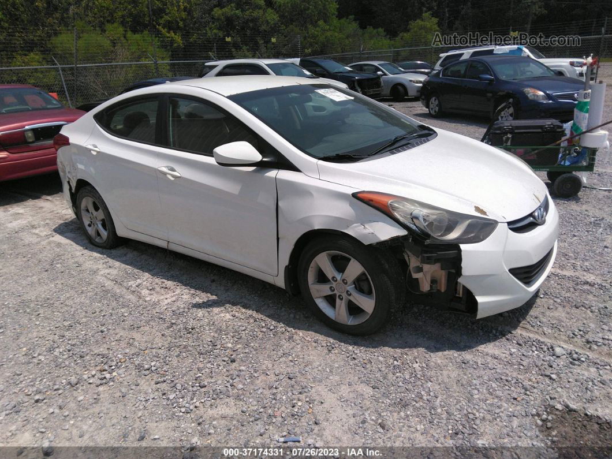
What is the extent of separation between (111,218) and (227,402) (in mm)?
2643

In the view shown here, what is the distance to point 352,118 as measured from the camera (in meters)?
3.98

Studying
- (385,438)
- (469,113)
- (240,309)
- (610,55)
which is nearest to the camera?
(385,438)

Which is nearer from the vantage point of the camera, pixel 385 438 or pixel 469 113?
pixel 385 438

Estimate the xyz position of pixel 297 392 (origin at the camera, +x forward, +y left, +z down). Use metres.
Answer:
(2.86, 0.05, 0.91)

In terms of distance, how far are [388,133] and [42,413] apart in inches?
116

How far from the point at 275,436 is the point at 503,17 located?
53.6m

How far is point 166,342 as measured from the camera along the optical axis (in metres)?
3.43

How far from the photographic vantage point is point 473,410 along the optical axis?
2.62m

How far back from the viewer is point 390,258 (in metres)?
3.02

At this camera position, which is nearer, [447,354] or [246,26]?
[447,354]

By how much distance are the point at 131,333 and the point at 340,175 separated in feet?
5.99

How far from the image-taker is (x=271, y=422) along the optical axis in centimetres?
265

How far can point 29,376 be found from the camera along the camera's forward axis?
315 centimetres

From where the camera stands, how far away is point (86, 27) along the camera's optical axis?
79.6ft

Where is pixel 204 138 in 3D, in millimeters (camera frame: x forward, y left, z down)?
(3889, 776, -695)

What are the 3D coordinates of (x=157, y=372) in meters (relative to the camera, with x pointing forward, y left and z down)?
(3.11, 0.91, 0.87)

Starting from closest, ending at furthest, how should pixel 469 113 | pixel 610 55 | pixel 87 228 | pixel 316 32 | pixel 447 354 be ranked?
pixel 447 354, pixel 87 228, pixel 469 113, pixel 610 55, pixel 316 32

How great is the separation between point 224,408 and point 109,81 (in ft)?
55.9

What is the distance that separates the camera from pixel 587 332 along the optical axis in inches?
126

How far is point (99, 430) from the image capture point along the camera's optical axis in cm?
266

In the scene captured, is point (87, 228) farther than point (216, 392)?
Yes

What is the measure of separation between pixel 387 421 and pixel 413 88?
1529 cm
